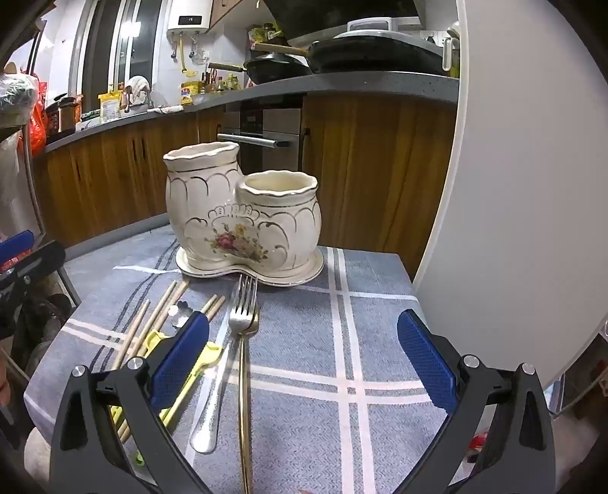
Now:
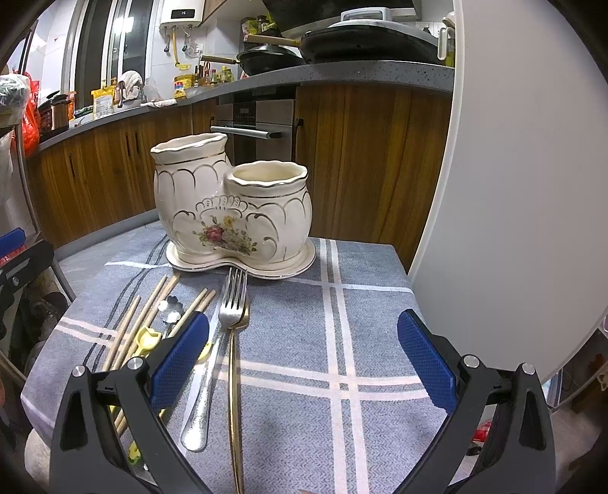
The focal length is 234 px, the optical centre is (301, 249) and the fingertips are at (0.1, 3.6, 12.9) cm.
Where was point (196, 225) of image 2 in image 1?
[208, 232]
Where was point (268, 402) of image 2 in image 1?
[278, 406]
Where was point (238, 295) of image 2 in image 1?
[248, 301]
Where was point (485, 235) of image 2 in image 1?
[488, 245]
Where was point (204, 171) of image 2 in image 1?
[217, 180]
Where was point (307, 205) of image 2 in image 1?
[316, 214]
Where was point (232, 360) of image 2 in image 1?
[243, 365]
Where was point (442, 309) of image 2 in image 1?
[445, 317]
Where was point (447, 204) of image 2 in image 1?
[451, 213]
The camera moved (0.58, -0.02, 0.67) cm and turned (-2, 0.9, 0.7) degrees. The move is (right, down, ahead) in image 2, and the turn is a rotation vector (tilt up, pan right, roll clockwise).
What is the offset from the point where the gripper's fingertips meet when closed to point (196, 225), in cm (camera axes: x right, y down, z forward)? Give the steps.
Match in image 1: (208, 232)
Lens distortion: small
Without the rotation = (208, 232) rotated by (2, -0.9, -0.7) degrees = (203, 225)
Shift in x = 203 - 196 = 7 px, too small to triangulate
Depth ≈ 21.4 cm
Right of the camera ≈ -10.4 cm
Down from the camera ≈ -2.4 cm
From the fingertips = (right, down, depth) - fingertips = (-10.4, -2.4, 21.4) - (0.1, 3.6, 12.9) = (-10.5, -6.0, 8.5) cm
Is that point where the fingertips would close? no
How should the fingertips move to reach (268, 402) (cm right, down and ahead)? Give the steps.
Match in image 1: (278, 406)
Lens distortion: too large to triangulate
Depth ≈ 15.0 cm
Right of the camera ≈ -2.5 cm
Down from the camera ≈ 11.7 cm
From the fingertips = (right, down, depth) - fingertips = (-2.5, 11.7, 15.0) - (0.1, 3.6, 12.9) = (-2.6, 8.1, 2.1) cm
Is that point where the fingertips would close? no
